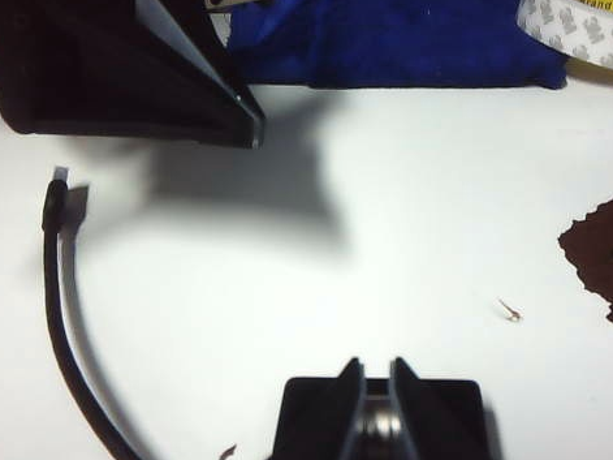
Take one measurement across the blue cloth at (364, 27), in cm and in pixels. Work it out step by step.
Physical size ≈ 17.6 cm
Edges: (232, 27), (520, 29)
Size in pixels = sqrt((520 - 232)^2 + (29 - 27)^2) = 288 px
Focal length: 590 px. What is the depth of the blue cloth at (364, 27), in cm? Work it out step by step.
Distance from the camera = focal length * physical size / size in pixels = 590 * 17.6 / 288 = 36.1 cm
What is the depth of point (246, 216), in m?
0.236
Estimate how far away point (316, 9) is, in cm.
39.6
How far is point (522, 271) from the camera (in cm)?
21.1
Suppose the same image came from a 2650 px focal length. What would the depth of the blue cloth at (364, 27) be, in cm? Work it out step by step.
Distance from the camera = focal length * physical size / size in pixels = 2650 * 17.6 / 288 = 161.9 cm
